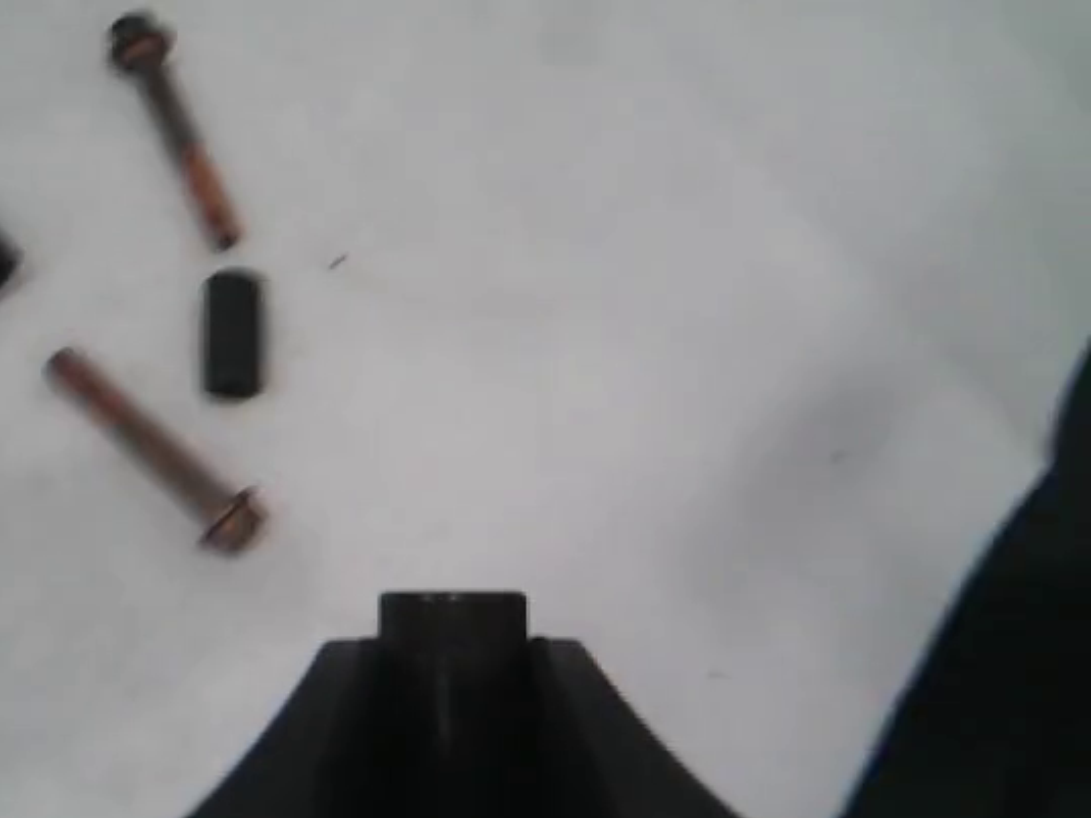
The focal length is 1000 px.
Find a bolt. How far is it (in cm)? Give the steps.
Position in the image: (231, 519)
Endpoints: (45, 371), (252, 537)
Size in pixels = √((252 - 45)² + (537 - 371)²) = 265 px
Real size ≈ 8.1 cm
Depth = focal length × real size / size in pixels = 1000 × 8.1 / 265 = 30.6 cm
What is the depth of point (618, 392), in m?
0.397
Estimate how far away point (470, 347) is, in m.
0.380
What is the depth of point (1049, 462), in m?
0.476
